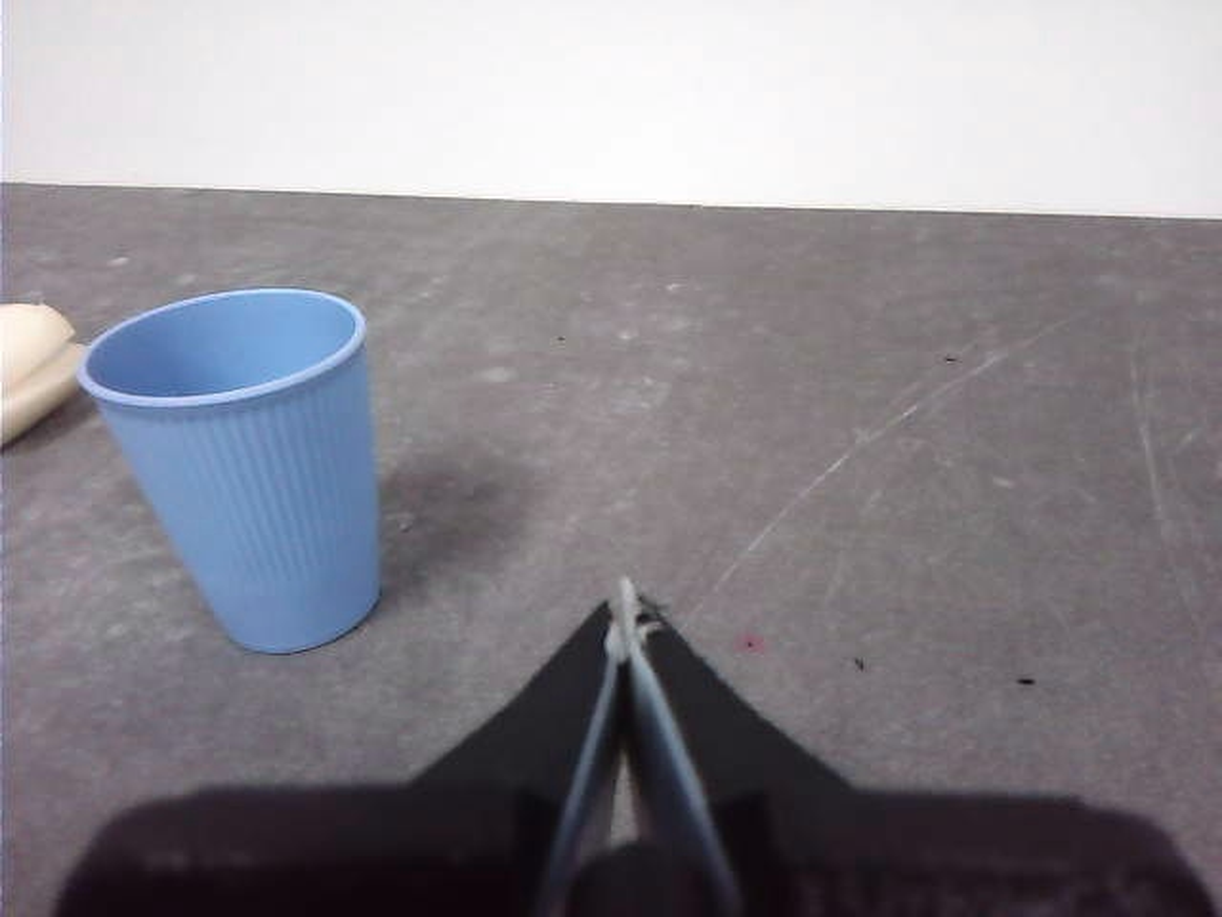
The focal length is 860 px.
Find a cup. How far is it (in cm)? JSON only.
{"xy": [239, 461], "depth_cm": 25.0}
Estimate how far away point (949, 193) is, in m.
0.686
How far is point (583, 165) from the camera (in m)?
0.727
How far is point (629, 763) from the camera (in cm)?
11.8
